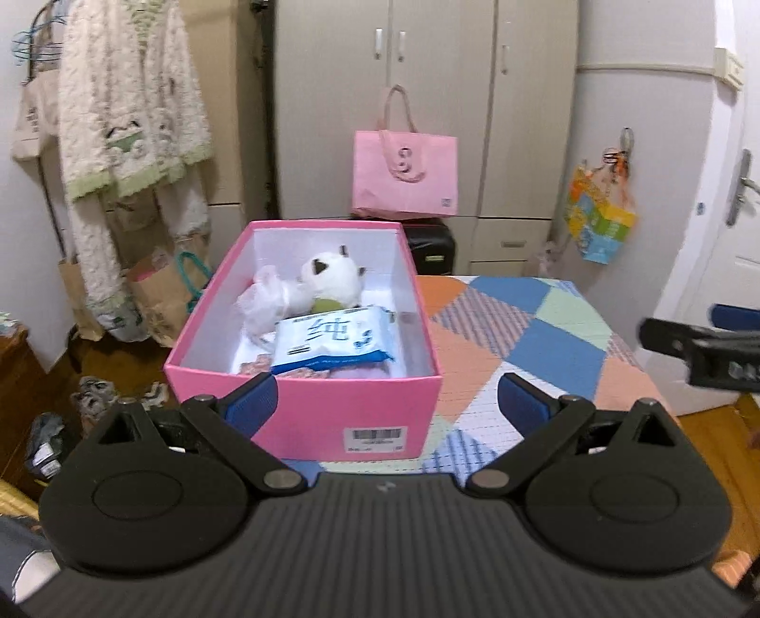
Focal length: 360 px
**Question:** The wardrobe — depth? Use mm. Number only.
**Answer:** 994

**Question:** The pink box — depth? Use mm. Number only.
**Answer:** 250

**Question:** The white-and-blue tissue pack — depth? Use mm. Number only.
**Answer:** 330

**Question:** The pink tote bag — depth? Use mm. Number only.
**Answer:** 1012

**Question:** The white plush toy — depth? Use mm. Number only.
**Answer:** 439

